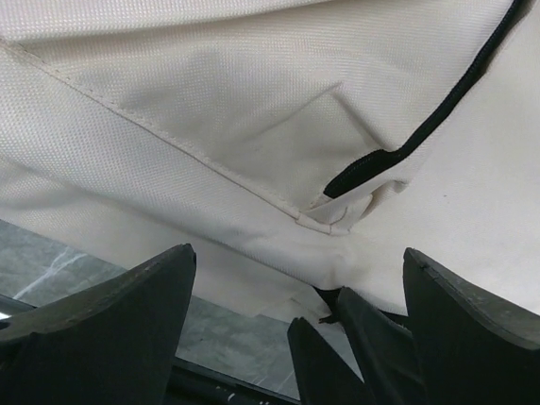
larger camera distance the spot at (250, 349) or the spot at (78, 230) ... the spot at (250, 349)
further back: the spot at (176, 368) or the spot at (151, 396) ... the spot at (176, 368)
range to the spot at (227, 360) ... 291 mm
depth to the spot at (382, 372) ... 161 mm
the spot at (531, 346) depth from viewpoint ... 59 mm
